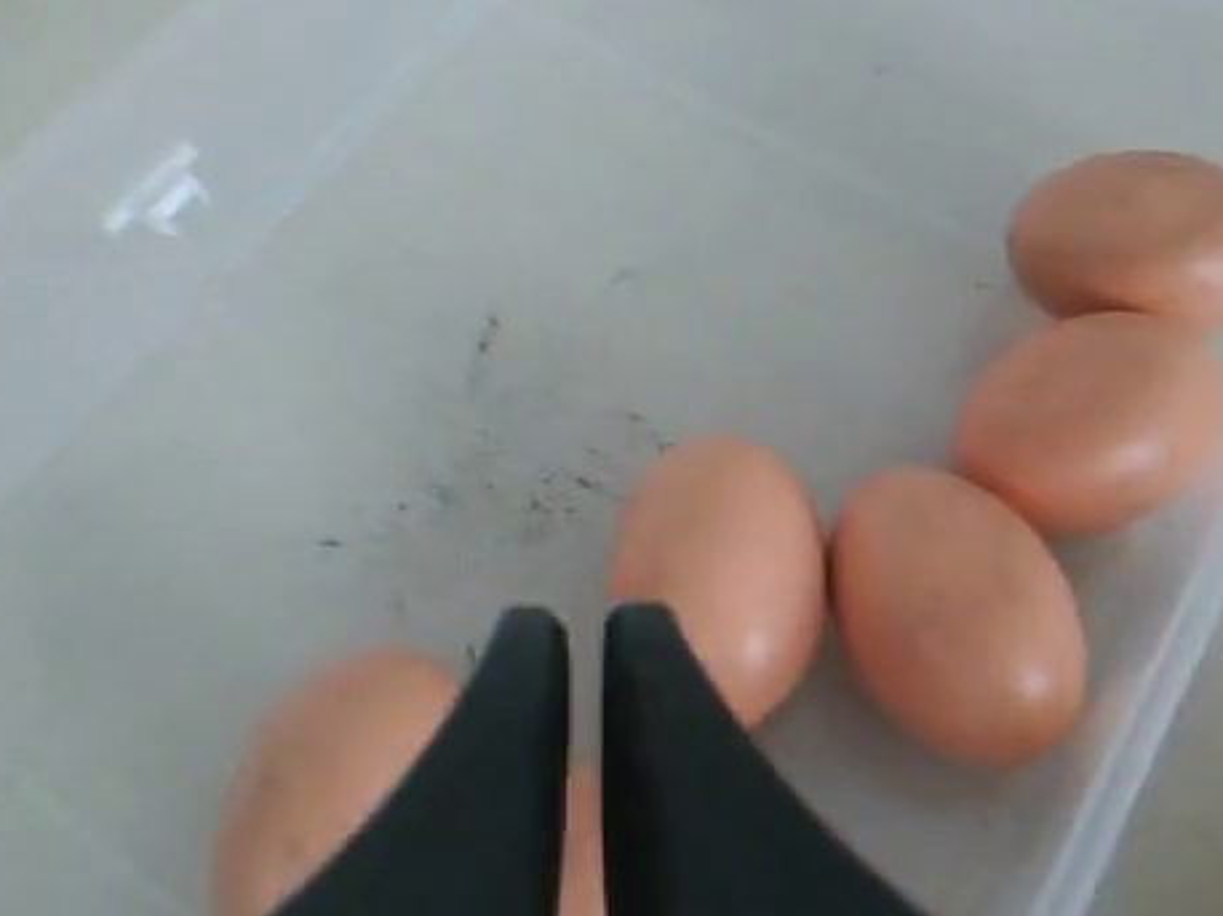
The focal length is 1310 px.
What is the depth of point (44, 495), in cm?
30.1
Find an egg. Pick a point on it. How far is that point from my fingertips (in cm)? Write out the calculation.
Where the fingertips would meet: at (593, 698), depth ≈ 12.0 cm
Egg: at (724, 559), depth ≈ 24.3 cm
Ahead = object depth − fingertip depth = 24.3 − 12.0 = 12.3 cm
Right of the fingertips ≈ 2.4 cm
Down from the fingertips ≈ 0.7 cm
Straight-line distance = √(ahead² + right² + down²) = √(12.3² + 2.4² + 0.7²) = 12.6 cm
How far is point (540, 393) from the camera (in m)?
0.31
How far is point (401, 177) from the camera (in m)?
0.35
